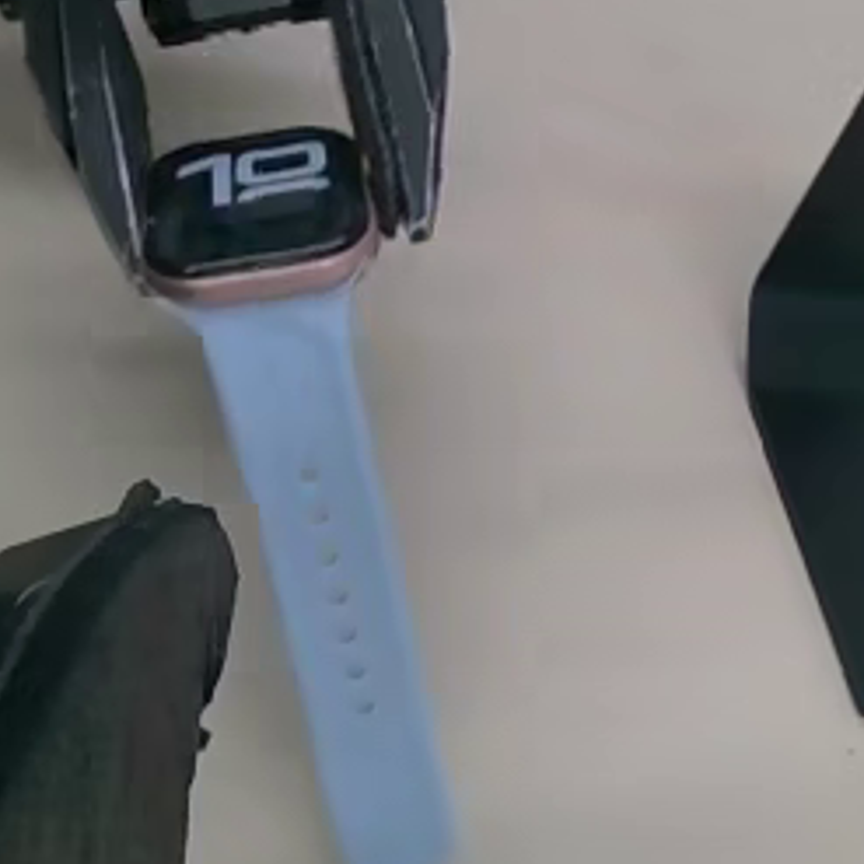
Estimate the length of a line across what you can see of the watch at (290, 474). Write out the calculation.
True span ~ 11.3 cm
Edge pixels: (247, 139), (338, 843)
Span in pixels = sqrt((338 - 247)**2 + (843 - 139)**2) = 710 px
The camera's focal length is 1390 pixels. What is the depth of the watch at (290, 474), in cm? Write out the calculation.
Distance from the camera = focal length * true span / span in pixels = 1390 * 11.3 / 710 = 22.1 cm
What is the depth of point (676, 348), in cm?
35.4
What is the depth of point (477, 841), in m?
0.24
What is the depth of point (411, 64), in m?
0.23
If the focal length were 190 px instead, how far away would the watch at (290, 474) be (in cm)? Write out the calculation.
Distance from the camera = focal length * true span / span in pixels = 190 * 11.3 / 710 = 3.0 cm
